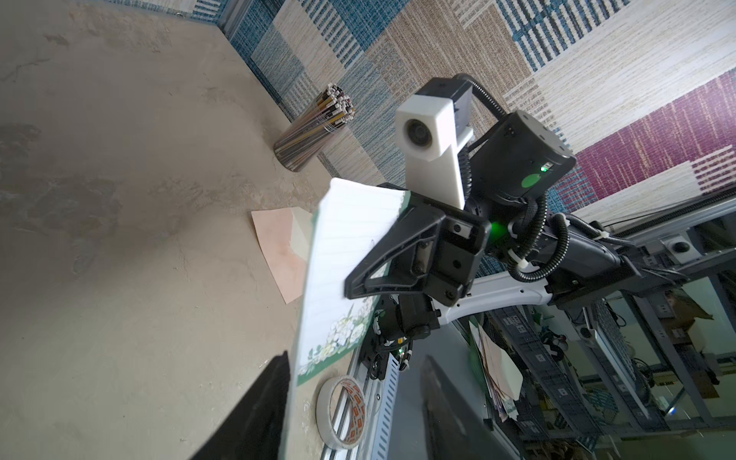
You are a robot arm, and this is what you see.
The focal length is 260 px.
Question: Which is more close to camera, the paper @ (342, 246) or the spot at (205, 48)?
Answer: the paper @ (342, 246)

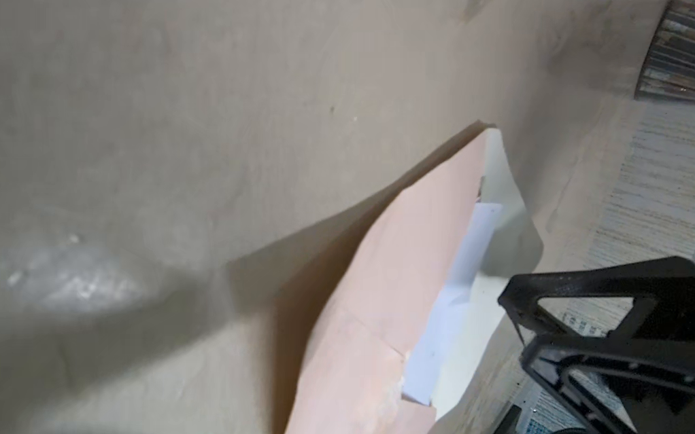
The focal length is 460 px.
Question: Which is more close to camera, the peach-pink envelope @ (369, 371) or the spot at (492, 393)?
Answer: the peach-pink envelope @ (369, 371)

